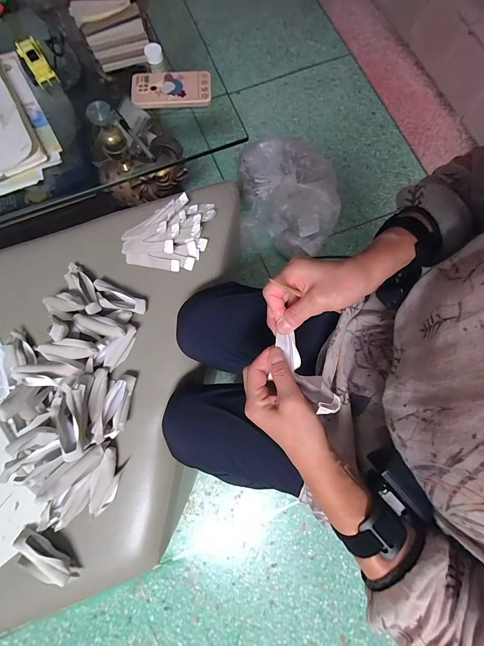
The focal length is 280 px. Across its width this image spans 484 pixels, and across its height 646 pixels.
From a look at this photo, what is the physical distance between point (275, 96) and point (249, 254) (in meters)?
0.759

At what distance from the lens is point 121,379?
46.9 cm

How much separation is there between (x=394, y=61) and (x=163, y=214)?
1490mm

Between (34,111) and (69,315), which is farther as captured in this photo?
(34,111)

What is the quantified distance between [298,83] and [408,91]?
0.479m

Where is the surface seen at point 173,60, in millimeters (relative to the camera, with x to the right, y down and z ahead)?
(-309, -1186, 1245)

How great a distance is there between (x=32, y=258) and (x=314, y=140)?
3.472 feet

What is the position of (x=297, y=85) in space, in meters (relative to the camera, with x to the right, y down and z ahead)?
(0.239, -1.021, 1.184)

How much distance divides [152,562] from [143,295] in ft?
1.509

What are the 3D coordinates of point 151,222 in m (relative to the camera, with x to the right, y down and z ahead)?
(-0.173, -0.192, 0.527)

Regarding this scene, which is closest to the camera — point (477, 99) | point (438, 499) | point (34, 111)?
point (438, 499)

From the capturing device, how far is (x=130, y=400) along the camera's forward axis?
47.6cm

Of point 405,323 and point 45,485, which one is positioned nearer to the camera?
point 405,323

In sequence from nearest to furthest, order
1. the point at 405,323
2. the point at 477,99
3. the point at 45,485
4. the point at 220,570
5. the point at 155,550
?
1. the point at 405,323
2. the point at 45,485
3. the point at 155,550
4. the point at 220,570
5. the point at 477,99

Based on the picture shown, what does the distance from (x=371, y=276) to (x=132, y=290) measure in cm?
42.8

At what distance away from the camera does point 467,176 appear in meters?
0.303

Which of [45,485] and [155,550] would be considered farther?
[155,550]

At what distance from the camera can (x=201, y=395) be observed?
0.439m

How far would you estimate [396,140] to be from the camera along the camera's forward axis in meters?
1.108

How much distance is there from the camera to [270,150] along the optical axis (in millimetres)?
853

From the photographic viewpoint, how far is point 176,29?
1.149 metres

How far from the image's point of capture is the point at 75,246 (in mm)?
544

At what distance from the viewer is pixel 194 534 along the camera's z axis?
76.6 cm
